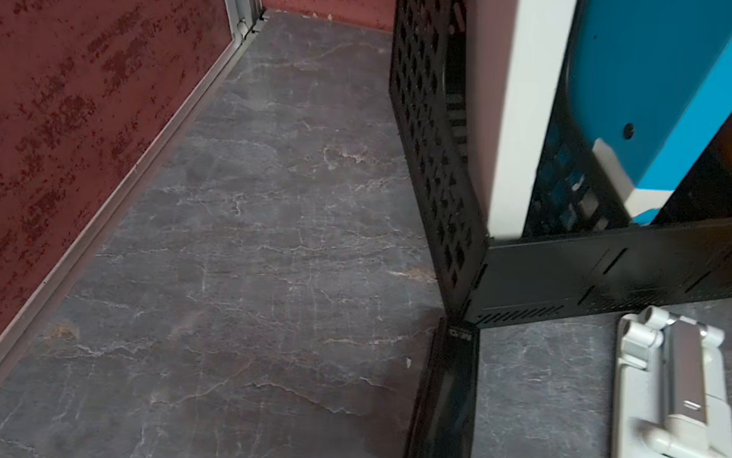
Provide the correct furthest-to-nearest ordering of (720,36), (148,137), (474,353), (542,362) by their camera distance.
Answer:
(148,137) → (542,362) → (474,353) → (720,36)

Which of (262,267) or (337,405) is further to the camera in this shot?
(262,267)

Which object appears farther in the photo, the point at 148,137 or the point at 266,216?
the point at 148,137

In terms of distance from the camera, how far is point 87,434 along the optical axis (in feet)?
0.756

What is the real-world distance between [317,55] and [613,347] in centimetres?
38.3

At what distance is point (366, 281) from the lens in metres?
0.298

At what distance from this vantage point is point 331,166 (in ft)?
1.210

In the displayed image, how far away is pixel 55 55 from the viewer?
0.327 metres

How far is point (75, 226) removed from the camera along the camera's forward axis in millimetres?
370

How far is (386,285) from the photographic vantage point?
296mm

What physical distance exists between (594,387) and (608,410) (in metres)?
0.015

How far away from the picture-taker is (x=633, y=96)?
220mm

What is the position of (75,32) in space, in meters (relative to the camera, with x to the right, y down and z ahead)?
(-0.223, -0.139, 0.340)

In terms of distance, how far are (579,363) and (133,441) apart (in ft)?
0.912

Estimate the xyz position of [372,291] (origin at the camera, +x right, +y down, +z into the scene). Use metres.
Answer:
(0.005, 0.043, 0.293)

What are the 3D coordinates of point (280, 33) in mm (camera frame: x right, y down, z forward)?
(-94, -201, 488)

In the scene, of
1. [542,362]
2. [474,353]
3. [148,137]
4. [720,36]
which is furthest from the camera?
[148,137]

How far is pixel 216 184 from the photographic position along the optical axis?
0.351 metres

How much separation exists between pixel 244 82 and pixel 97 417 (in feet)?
1.025

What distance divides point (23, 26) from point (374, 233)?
0.274 meters

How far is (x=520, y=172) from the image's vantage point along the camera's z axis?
0.649ft

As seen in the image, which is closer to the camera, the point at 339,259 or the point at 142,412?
the point at 142,412

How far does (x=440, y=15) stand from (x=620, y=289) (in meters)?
0.199
